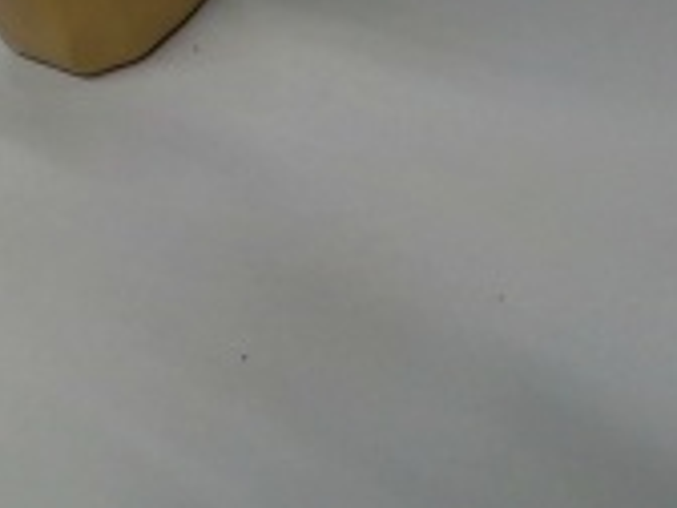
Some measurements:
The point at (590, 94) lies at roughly 25.1 centimeters from the camera.
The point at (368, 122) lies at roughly 25.6 centimeters from the camera.
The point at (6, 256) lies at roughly 24.1 centimeters from the camera.
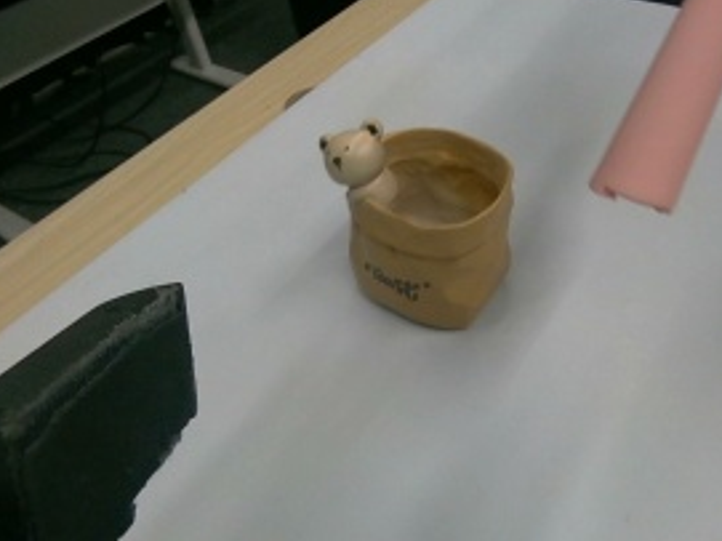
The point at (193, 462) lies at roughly 27.7 centimeters from the camera.
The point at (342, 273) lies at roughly 34.1 centimeters from the camera.
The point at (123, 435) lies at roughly 7.2 centimeters from the camera.
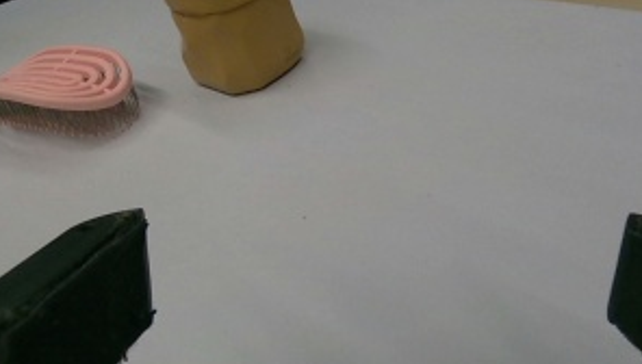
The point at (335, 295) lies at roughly 19.1 centimeters from the camera.
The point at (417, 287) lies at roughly 18.8 centimeters from the camera.
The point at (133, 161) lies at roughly 28.3 centimeters from the camera.
